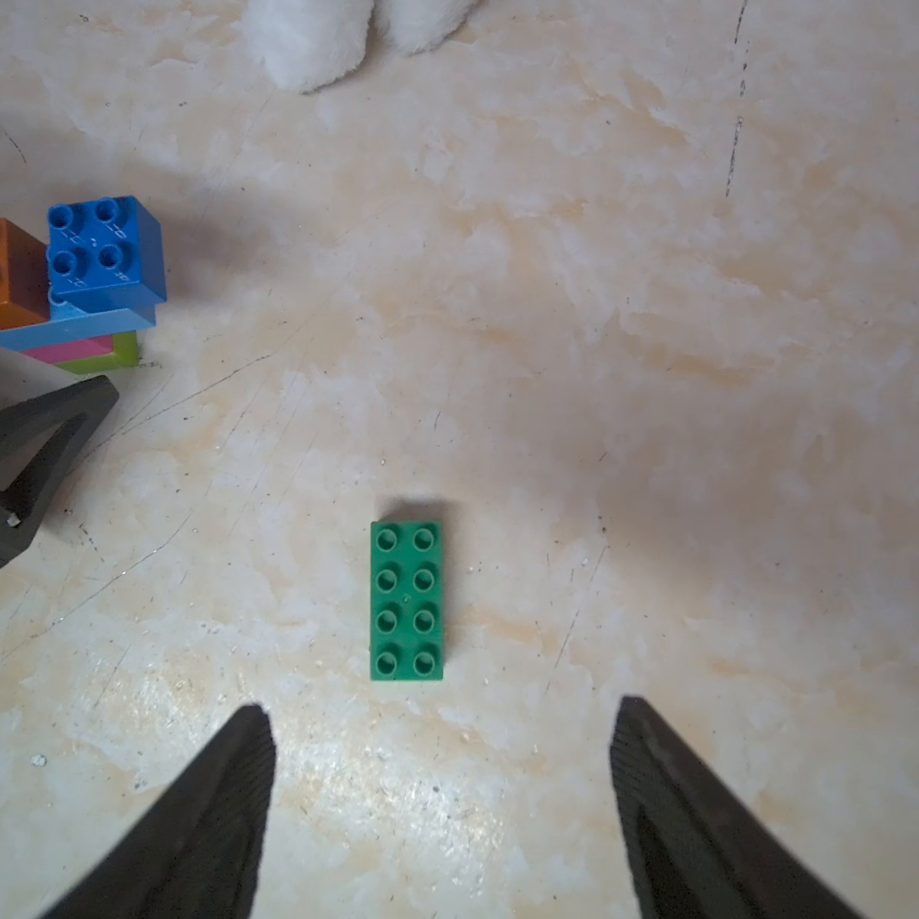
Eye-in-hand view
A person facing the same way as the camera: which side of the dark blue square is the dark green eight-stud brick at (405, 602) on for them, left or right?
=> right
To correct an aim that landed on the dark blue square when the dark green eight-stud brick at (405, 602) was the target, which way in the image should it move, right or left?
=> right
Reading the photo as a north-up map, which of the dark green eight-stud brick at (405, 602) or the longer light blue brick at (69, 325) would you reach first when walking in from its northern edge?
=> the longer light blue brick
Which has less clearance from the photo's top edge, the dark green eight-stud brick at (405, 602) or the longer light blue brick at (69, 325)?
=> the longer light blue brick
